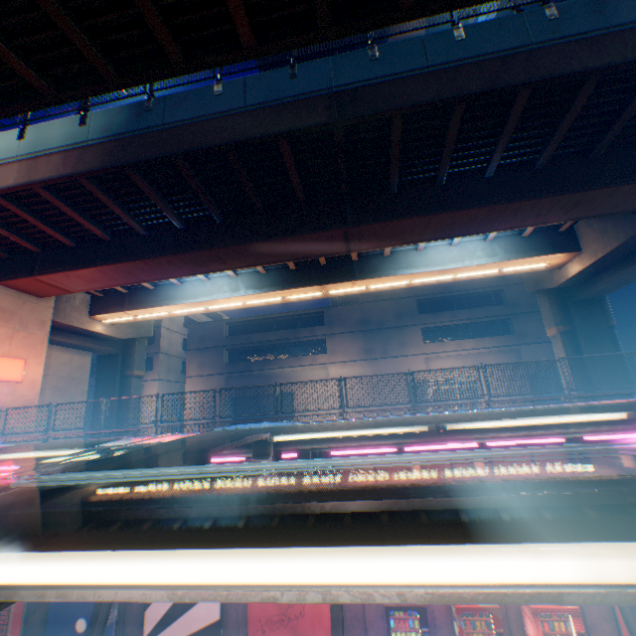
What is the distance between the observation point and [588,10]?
29.1 ft

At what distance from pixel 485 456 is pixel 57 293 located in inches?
795

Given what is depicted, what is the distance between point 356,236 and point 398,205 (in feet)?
6.44

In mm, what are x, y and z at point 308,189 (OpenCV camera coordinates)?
(-368, -5011, 12383)

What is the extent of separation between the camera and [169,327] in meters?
37.8

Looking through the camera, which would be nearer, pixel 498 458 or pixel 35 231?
pixel 498 458

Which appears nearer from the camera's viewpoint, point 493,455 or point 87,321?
point 493,455

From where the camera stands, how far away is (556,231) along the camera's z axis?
16.3 m

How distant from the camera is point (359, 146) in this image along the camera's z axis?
10.5m

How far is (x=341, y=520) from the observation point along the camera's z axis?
1.06 m

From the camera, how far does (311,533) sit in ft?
3.51

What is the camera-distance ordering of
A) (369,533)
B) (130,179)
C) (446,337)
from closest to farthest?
(369,533) → (130,179) → (446,337)

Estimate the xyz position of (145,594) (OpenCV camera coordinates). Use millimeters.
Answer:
(-558, 896, 1029)

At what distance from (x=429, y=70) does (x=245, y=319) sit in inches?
1155

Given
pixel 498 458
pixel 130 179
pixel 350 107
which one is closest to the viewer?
pixel 350 107

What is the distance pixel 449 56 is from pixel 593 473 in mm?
12318

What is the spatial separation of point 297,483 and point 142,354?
2289 cm

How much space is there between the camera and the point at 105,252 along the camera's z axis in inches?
546

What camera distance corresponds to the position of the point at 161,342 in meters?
36.0

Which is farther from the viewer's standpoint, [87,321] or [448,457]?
[87,321]

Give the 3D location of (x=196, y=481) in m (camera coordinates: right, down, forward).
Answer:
(-1.02, 1.38, 2.68)

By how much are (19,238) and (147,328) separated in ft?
39.6

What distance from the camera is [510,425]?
423 centimetres
